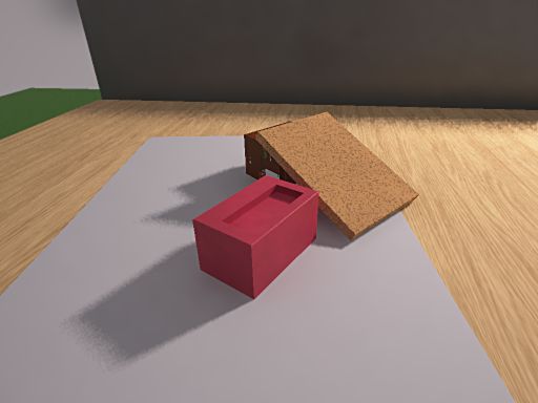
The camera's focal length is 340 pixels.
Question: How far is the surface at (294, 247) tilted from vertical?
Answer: Approx. 0°.

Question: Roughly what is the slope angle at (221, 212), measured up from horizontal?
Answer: Approx. 1°.

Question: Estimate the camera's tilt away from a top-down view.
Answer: Approx. 60°.

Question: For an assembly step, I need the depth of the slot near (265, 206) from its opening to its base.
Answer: Approx. 0.3 inches.

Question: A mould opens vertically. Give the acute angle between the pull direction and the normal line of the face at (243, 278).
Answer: Approx. 90°.

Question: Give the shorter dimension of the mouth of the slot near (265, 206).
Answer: Approx. 1.1 inches.

